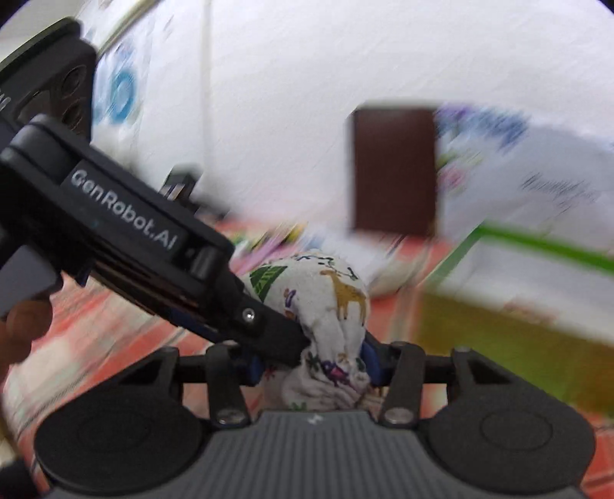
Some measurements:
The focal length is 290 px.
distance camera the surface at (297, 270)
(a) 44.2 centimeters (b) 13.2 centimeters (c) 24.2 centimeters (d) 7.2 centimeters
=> b
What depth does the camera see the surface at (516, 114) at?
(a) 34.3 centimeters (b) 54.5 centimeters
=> a
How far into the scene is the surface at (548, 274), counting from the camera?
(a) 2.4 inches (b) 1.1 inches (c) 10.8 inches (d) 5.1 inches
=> c
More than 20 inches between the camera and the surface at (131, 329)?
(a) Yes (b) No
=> b
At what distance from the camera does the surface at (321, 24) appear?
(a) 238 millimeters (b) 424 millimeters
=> b
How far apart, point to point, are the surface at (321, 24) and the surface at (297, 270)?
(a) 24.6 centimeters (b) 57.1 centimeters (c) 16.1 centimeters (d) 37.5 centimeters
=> b
